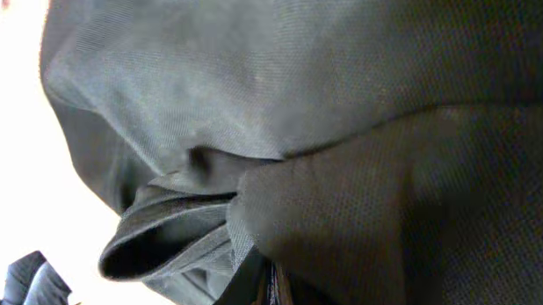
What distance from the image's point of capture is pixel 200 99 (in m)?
0.094

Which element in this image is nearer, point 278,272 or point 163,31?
point 278,272

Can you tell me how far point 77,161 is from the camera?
220 millimetres

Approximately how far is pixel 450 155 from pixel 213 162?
7.6cm

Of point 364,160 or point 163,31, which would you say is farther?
point 163,31

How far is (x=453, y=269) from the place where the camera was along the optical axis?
0.228ft

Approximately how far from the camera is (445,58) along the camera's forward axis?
0.207 feet

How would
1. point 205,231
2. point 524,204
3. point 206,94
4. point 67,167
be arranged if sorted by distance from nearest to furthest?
point 524,204 < point 206,94 < point 205,231 < point 67,167

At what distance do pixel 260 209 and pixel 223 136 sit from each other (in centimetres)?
3.2

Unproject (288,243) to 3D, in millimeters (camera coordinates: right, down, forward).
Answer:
(5, 25, 79)

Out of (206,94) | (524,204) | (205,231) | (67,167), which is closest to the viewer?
(524,204)

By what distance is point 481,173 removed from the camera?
6.3 centimetres

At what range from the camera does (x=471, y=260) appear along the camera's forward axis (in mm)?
67

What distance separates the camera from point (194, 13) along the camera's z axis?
91mm

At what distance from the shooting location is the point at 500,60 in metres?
0.060

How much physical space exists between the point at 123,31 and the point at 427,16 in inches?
3.83

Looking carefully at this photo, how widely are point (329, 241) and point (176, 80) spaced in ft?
0.226

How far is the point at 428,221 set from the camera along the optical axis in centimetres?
7.0

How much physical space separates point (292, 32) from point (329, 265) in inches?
2.46

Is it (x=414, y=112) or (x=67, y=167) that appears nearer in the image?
(x=414, y=112)

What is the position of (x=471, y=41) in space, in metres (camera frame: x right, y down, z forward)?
(0.043, -0.024, 0.061)

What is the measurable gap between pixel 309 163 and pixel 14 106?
454 mm

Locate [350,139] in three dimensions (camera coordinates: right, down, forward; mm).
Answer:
(22, -4, 79)
